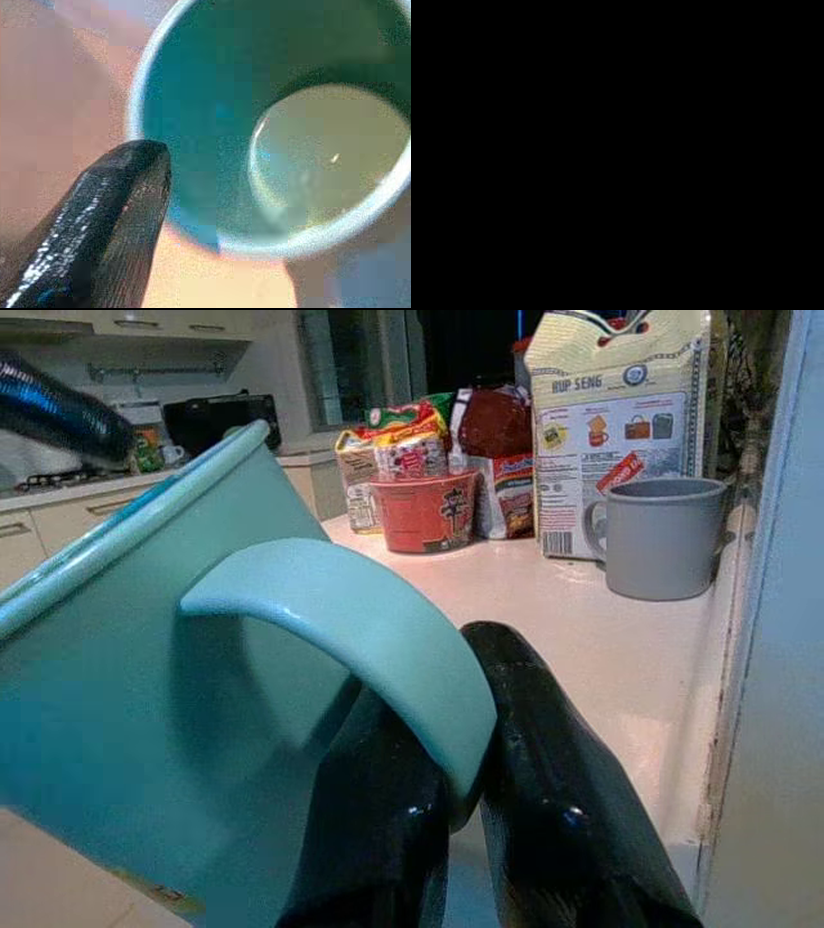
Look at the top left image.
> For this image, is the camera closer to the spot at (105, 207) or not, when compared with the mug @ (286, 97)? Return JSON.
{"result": true}
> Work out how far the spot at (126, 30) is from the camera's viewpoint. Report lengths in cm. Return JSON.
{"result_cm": 25.2}
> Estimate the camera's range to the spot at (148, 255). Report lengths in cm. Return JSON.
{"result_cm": 9.1}
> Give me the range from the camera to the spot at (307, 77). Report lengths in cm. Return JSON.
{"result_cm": 15.8}
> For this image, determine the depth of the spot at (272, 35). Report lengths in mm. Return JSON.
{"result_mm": 147}
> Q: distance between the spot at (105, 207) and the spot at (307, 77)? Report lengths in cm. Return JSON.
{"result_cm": 10.7}
